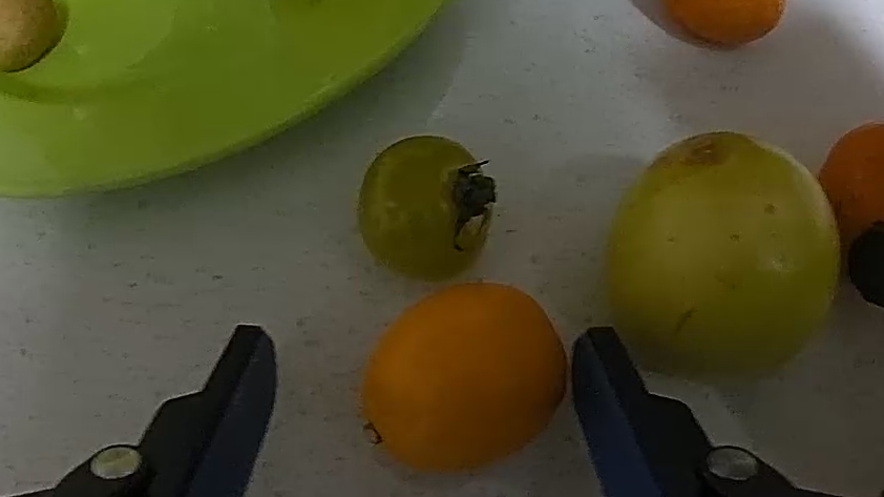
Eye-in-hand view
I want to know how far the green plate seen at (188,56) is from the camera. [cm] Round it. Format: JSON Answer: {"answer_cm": 17}
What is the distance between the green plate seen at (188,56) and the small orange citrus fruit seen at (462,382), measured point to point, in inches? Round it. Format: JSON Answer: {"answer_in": 5}
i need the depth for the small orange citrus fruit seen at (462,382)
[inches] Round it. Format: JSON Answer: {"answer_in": 4}
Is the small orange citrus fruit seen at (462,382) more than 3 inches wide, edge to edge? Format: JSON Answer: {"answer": false}
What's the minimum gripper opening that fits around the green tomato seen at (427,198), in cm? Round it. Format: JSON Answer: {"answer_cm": 3}
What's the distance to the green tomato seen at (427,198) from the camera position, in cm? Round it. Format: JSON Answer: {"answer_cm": 13}
